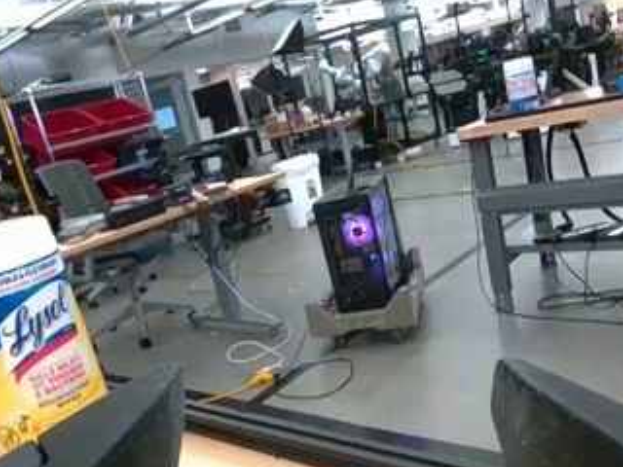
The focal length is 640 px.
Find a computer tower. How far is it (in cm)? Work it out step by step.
Position in the image: (357, 224)
Opposite edges: (350, 195), (376, 309)
Size in pixels = sqrt((376 - 350)^2 + (309 - 195)^2) = 117 px
Real size ≈ 47.9 cm
Depth = focal length * real size / size in pixels = 640 * 47.9 / 117 = 262.0 cm
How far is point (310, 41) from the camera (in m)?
4.697
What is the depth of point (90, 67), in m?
4.814
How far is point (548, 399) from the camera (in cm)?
8.8
